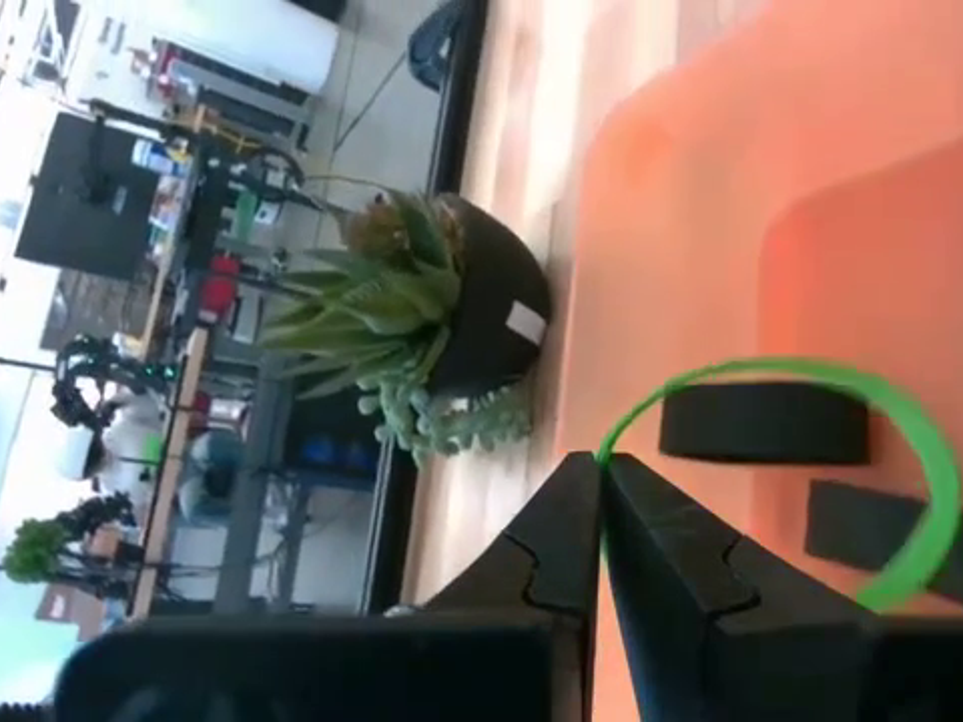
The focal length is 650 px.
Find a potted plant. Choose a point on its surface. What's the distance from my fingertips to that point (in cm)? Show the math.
Where the fingertips would meet: at (601, 480), depth ~ 11.0 cm
Potted plant: at (418, 319), depth ~ 26.4 cm
Forward = object depth - fingertip depth = 26.4 - 11.0 = 15.4 cm
Right of the fingertips ~ -6.0 cm
Down from the fingertips ~ -3.8 cm
Total distance = sqrt(forward**2 + right**2 + down**2) = sqrt(15.4**2 + (-6.0)**2 + (-3.8)**2) = 17.0 cm
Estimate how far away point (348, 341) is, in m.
0.261
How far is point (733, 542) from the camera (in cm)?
7.3
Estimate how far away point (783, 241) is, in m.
0.205
